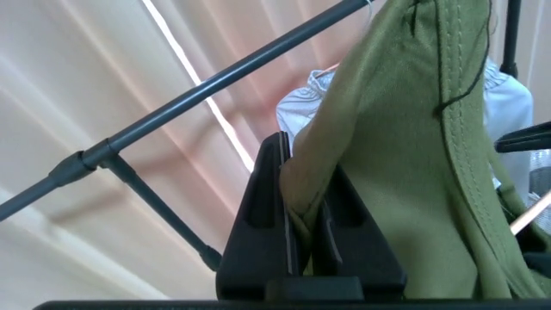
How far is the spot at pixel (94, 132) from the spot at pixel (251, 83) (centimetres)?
32.1 centimetres
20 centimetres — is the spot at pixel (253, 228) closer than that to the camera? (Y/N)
Y
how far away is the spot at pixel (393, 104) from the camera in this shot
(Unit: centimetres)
12.1 centimetres
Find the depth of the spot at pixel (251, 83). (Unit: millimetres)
623 millimetres
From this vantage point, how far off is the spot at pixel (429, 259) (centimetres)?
14.3 centimetres
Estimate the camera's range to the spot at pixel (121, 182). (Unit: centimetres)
65.0 centimetres
